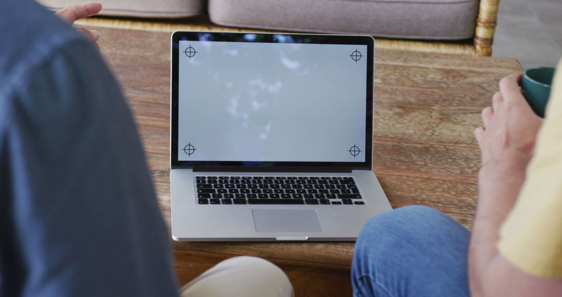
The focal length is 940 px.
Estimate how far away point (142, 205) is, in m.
0.976
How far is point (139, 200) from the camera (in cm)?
97.2
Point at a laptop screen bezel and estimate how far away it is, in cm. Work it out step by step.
Pixel: (272, 39)
Edges: (171, 100), (372, 100)
Size in the image = 372 - 171 = 201 px
Real size ≈ 35.8 cm
Depth = focal length * real size / size in the image = 940 * 35.8 / 201 = 167.4 cm
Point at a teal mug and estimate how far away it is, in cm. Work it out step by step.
Pixel: (537, 87)
Edges: (536, 113), (538, 67)
Size in the image = sqrt((538 - 536)^2 + (113 - 67)^2) = 46 px
Real size ≈ 7.1 cm
Depth = focal length * real size / size in the image = 940 * 7.1 / 46 = 145.1 cm
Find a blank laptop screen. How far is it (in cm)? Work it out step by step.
Pixel: (270, 101)
Edges: (177, 99), (366, 103)
Size in the image = sqrt((366 - 177)^2 + (103 - 99)^2) = 189 px
Real size ≈ 33.7 cm
Depth = focal length * real size / size in the image = 940 * 33.7 / 189 = 167.6 cm
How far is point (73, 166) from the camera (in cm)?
92.0
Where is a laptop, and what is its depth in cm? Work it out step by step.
Pixel: (271, 136)
Edges: (224, 33), (318, 239)
Size in the image = sqrt((318 - 224)^2 + (239 - 33)^2) = 226 px
Real size ≈ 40.2 cm
Depth = focal length * real size / size in the image = 940 * 40.2 / 226 = 167.2 cm
